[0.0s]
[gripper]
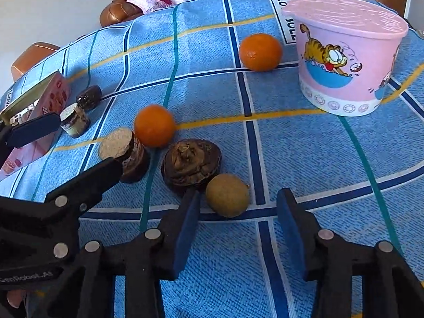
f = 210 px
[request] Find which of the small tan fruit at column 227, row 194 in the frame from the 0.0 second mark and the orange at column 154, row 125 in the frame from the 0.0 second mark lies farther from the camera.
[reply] orange
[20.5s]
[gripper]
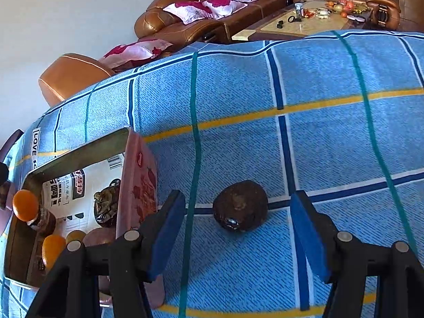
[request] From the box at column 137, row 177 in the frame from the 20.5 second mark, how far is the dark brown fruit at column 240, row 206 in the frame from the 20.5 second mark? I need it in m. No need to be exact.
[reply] 0.08
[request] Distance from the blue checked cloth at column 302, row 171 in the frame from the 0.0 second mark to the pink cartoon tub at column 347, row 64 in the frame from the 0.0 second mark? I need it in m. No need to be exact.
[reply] 0.08
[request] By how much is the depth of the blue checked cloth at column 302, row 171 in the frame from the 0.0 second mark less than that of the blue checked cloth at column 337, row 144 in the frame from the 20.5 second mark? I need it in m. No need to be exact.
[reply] 0.03
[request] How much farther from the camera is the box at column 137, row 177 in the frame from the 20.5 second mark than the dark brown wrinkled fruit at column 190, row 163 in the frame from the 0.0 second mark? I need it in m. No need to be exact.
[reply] 0.02
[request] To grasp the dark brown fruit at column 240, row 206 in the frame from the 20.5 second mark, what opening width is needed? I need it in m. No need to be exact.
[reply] 0.04
